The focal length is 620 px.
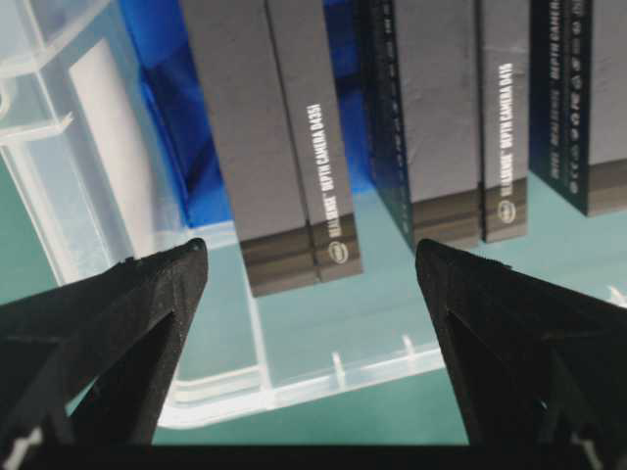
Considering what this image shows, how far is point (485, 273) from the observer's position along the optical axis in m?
0.13

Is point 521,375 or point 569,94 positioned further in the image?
point 569,94

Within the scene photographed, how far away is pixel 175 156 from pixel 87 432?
0.23m

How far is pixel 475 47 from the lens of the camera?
10.06 inches

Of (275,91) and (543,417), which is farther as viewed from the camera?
(275,91)

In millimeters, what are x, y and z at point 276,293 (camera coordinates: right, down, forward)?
(-12, 29, 291)

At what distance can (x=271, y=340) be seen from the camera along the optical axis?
0.916 feet

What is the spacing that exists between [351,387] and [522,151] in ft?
0.42

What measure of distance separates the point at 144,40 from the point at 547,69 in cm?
19.7

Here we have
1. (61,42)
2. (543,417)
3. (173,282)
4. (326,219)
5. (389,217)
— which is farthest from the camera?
(389,217)

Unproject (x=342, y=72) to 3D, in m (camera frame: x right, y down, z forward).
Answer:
(0.021, -0.086, 0.340)

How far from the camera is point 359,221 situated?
1.153ft

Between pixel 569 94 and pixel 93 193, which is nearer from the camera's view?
pixel 93 193

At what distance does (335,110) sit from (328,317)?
9.4cm

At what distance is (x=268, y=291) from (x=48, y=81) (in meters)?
0.14

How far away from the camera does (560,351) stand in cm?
8.9

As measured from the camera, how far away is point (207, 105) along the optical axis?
0.25m

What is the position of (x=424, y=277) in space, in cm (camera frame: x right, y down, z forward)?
(3.1, 1.2, 16.0)

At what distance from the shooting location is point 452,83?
10.28 inches

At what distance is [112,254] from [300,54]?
105mm

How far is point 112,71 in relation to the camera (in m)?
0.27

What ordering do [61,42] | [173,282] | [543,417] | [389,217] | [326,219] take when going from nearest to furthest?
[543,417]
[173,282]
[61,42]
[326,219]
[389,217]

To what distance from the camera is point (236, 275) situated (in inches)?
13.11
